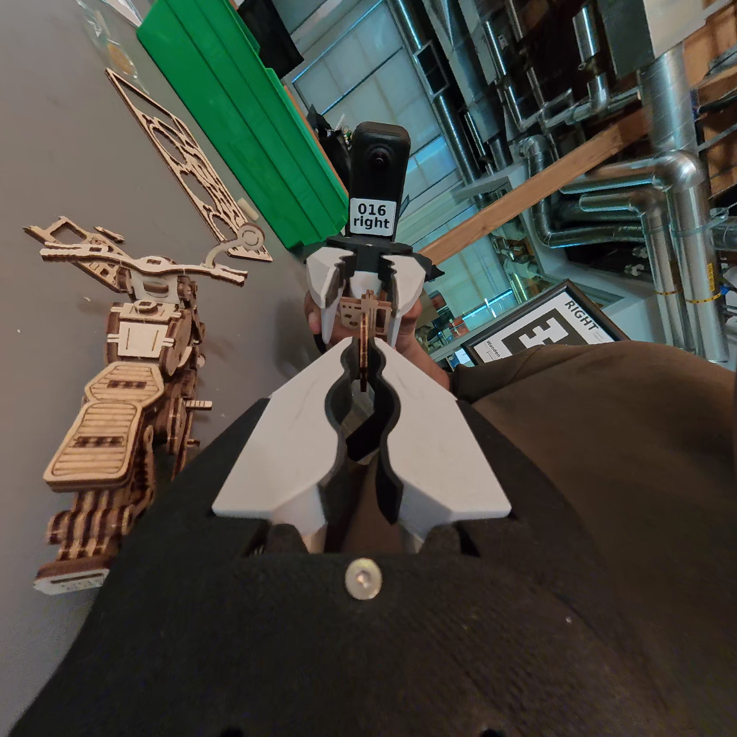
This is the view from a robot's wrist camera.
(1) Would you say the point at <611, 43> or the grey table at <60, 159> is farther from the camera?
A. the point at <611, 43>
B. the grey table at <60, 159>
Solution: A. the point at <611, 43>
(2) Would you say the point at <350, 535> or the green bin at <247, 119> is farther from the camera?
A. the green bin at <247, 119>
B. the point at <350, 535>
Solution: A. the green bin at <247, 119>
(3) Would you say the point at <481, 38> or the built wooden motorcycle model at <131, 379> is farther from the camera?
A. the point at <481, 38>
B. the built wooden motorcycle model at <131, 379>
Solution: A. the point at <481, 38>
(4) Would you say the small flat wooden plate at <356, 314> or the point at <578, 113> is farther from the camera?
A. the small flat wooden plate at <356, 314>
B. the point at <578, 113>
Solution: B. the point at <578, 113>
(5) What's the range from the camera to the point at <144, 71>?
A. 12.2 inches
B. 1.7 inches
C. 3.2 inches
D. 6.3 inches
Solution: A. 12.2 inches
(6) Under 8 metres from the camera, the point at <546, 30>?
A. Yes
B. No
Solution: A. Yes
